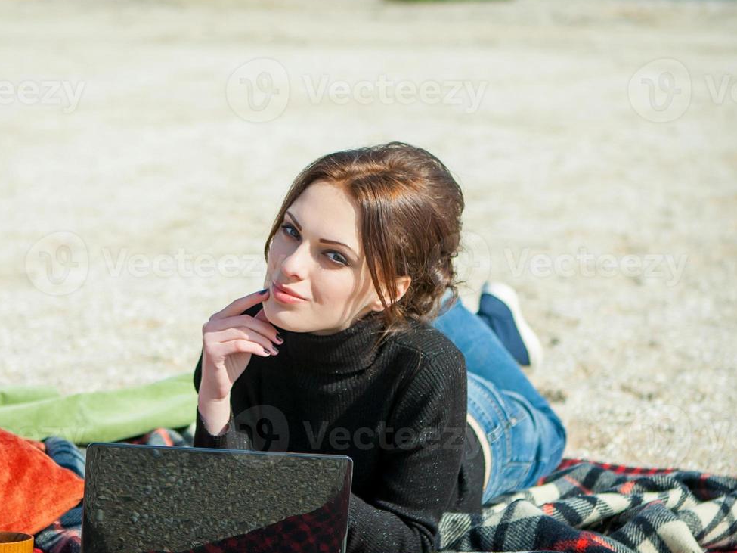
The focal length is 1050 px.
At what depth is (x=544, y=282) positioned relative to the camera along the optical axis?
8.00 m

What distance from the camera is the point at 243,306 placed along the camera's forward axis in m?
2.84

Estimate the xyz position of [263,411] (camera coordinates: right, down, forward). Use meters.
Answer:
(-0.32, 0.41, 3.18)

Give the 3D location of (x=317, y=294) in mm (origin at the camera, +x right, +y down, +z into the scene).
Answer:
(-137, 49, 2813)

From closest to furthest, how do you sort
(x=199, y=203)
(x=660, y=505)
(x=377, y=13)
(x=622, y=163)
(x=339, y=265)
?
1. (x=339, y=265)
2. (x=660, y=505)
3. (x=199, y=203)
4. (x=622, y=163)
5. (x=377, y=13)

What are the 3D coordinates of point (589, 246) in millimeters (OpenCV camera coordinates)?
(1892, -253, 9124)

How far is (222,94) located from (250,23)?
9.08 m

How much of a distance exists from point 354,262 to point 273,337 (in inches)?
11.7

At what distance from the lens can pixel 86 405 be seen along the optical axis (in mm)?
4203

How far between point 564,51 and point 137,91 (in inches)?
344

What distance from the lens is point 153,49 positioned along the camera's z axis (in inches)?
739

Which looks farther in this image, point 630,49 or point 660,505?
point 630,49

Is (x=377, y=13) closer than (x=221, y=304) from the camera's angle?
No

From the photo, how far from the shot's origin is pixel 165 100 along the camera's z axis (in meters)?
14.5

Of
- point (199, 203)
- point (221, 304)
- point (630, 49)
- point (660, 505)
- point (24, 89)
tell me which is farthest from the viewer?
point (630, 49)

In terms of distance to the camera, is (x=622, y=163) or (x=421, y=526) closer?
(x=421, y=526)

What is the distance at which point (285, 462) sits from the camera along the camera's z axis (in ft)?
8.42

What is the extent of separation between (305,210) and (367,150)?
0.30 meters

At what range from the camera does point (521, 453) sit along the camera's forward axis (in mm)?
3920

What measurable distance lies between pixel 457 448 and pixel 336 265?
64 centimetres

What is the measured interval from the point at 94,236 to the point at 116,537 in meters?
6.75

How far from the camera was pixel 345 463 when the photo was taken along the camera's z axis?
2.59m

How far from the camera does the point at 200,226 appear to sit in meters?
9.30
